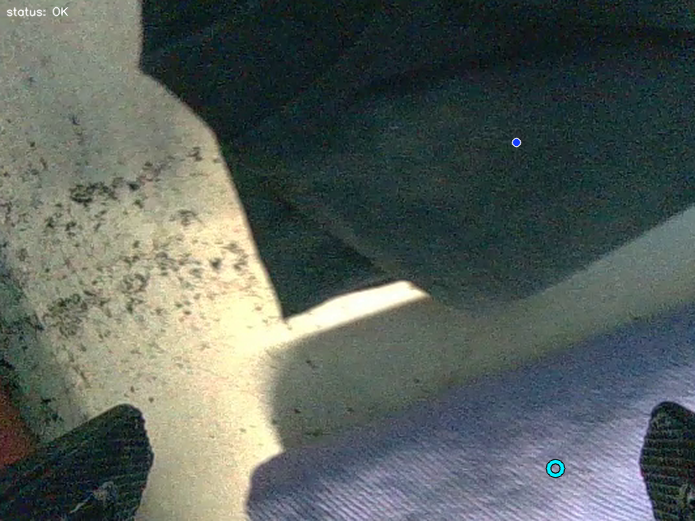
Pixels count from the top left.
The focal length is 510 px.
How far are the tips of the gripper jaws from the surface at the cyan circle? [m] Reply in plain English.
My estimate: 0.039 m.

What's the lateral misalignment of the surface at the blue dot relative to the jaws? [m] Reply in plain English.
Looks like 0.027 m to the right.

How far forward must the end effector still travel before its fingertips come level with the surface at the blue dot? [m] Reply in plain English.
Around 0.043 m forward.

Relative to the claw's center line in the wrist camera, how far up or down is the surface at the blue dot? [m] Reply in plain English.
Go 0.043 m up.

